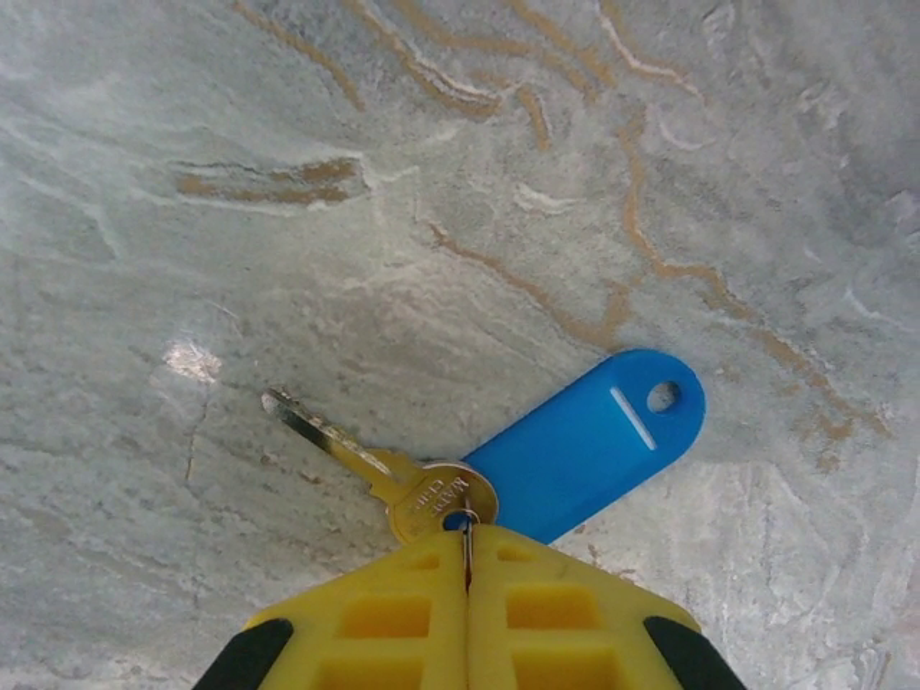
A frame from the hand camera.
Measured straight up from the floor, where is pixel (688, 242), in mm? ~0 millimeters
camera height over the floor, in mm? ~79 millimeters
